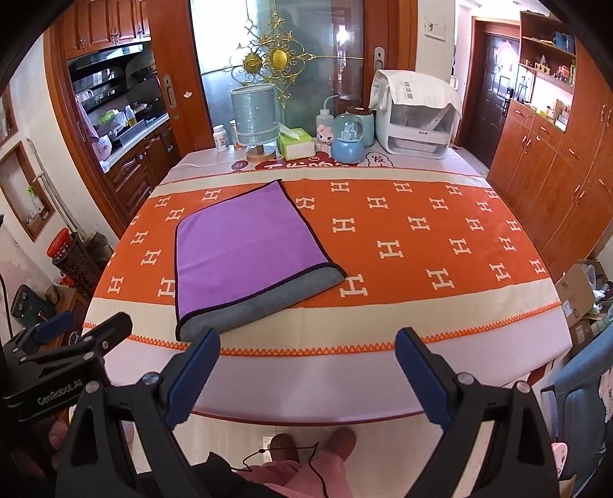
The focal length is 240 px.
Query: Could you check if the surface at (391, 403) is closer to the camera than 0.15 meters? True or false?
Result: False.
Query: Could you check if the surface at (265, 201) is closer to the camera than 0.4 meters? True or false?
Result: False.
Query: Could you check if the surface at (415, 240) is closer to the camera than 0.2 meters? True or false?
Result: False.
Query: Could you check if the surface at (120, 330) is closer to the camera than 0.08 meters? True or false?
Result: False.
